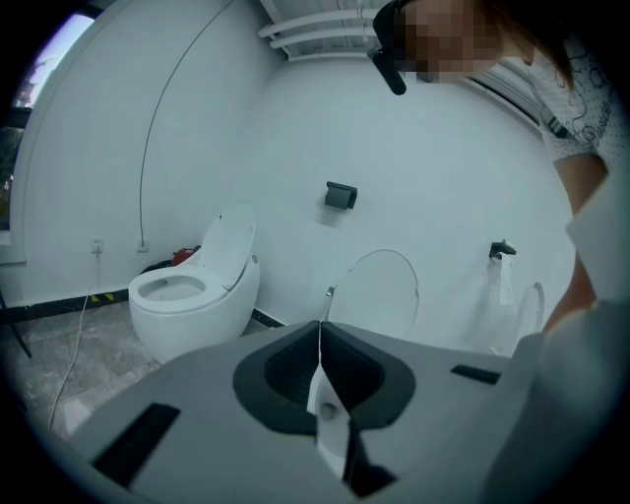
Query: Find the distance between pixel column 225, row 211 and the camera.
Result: About 76.3 cm.
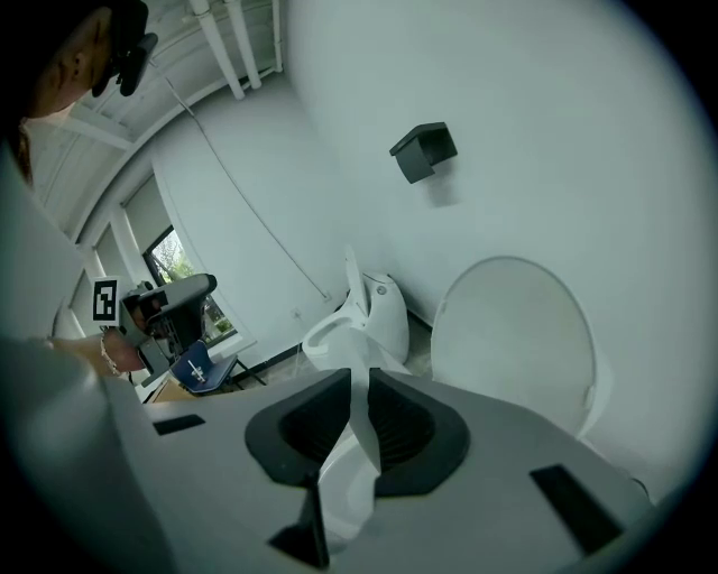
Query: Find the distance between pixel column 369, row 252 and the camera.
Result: About 155.1 cm.
